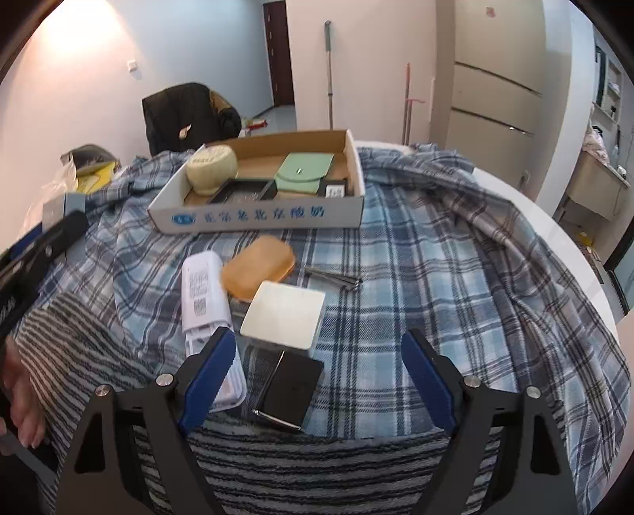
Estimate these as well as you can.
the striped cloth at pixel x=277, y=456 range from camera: 3.8 inches
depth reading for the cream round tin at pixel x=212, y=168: 10.8 inches
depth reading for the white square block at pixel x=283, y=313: 6.2 inches
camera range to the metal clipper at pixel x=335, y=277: 7.9 inches
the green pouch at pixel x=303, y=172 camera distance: 12.2 inches
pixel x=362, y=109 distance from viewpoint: 54.2 inches
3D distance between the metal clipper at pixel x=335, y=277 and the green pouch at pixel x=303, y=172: 6.9 inches
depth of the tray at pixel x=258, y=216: 9.2 inches
